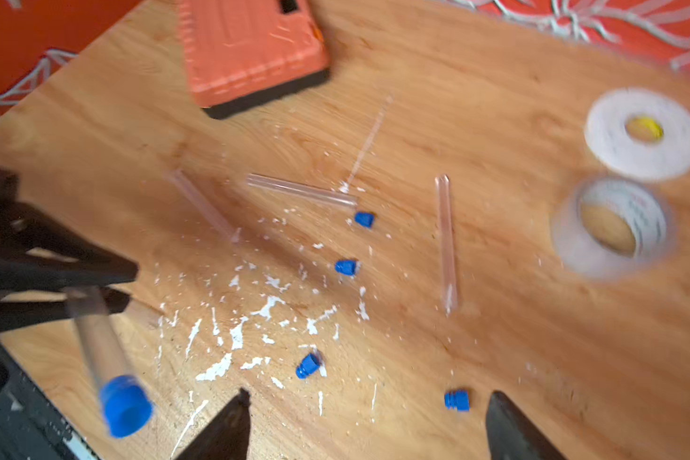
### What forward advance puts the fingertips level with the blue stopper near (x=124, y=400)? Measure in millimetres. A rough figure will do.
Moving straight along its axis, the tool tip reaches the level of the blue stopper near (x=124, y=400) after 34 mm.

### Is the white tape roll near (x=654, y=161) at a distance of less than 300 mm from the tips of the gripper fingers? Answer yes or no.
no

### How far does the blue stopper near (x=124, y=400) sit to either side of the jaws? Measure in millimetres. A rough figure will do.
For the fingers to line up with the blue stopper near (x=124, y=400), the hand should shift 114 mm left.

